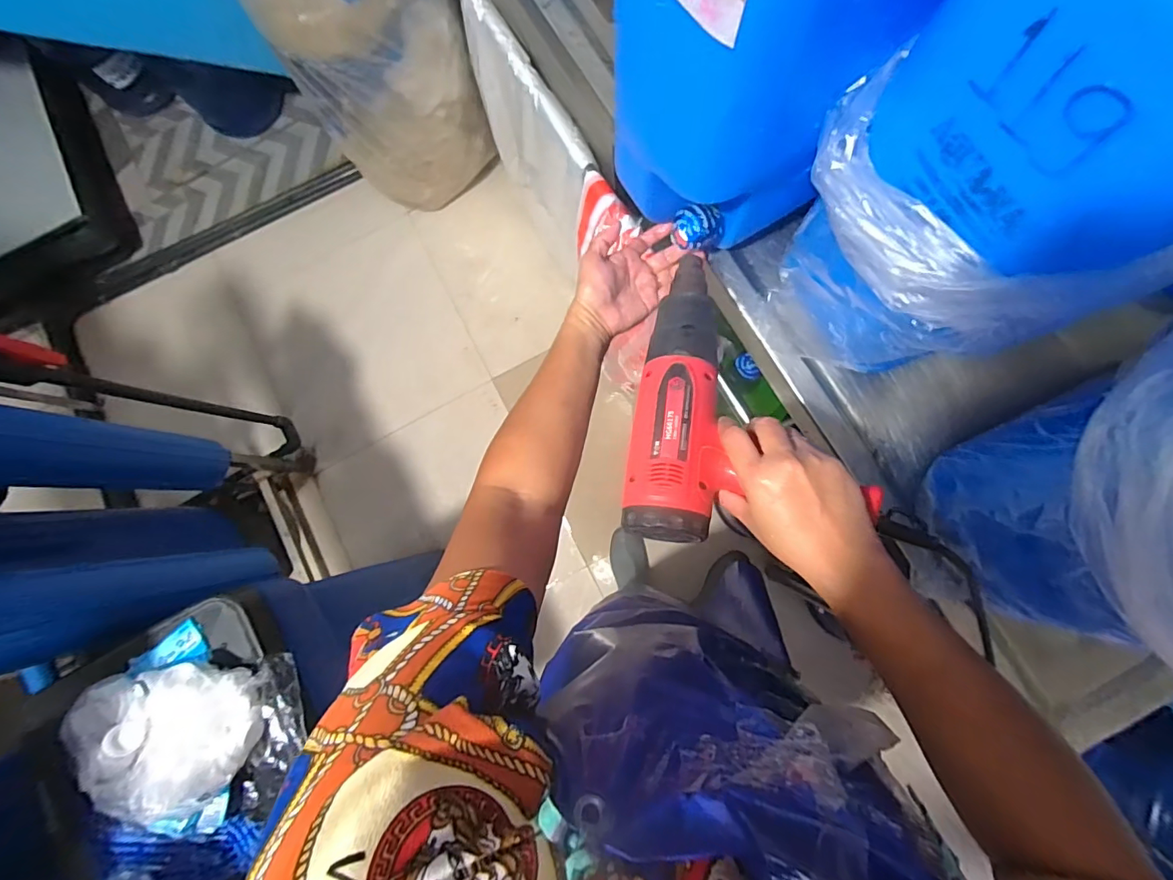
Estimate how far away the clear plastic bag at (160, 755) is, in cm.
54.0
